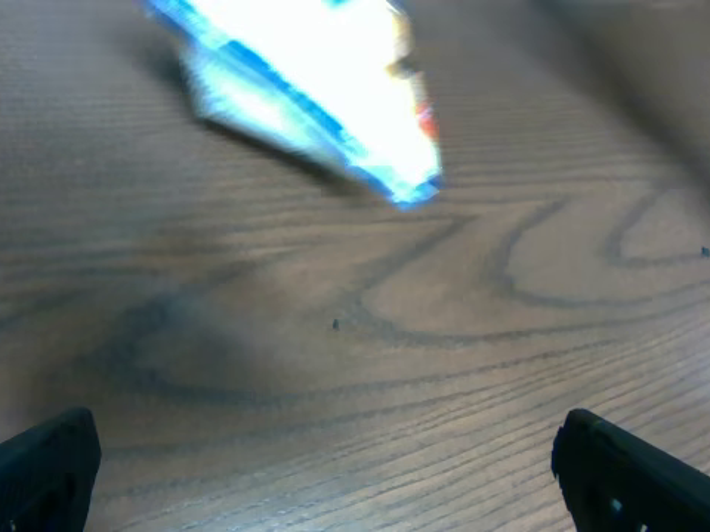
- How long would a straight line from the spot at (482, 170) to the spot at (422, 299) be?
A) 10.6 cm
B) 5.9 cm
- A
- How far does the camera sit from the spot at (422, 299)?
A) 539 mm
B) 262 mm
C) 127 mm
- B
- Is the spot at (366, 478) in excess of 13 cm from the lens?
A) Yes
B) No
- A
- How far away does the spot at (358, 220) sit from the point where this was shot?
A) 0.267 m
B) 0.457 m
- A
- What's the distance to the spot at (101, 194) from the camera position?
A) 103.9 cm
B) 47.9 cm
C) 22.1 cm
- C
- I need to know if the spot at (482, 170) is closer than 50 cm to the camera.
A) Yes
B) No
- A
